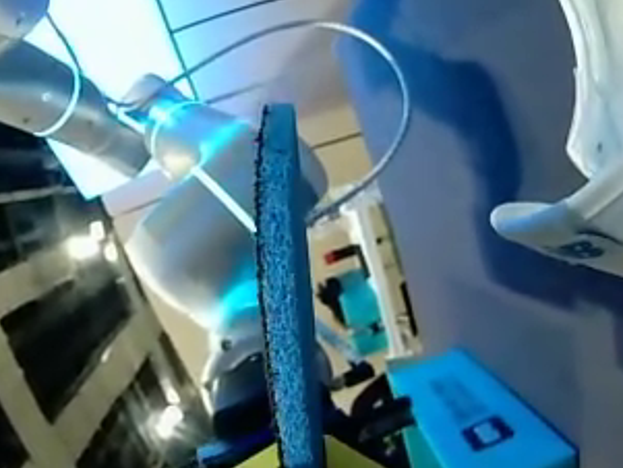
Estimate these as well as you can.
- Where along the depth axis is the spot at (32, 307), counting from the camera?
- approximately 4.02 m
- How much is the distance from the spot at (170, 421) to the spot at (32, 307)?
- approximately 2.94 m
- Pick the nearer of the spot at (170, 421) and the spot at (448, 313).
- the spot at (448, 313)
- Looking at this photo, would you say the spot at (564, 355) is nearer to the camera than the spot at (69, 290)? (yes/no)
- yes
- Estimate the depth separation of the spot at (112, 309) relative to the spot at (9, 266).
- approximately 1.69 m
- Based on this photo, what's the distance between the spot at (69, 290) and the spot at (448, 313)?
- approximately 5.16 m
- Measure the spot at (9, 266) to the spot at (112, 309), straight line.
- approximately 1.90 m
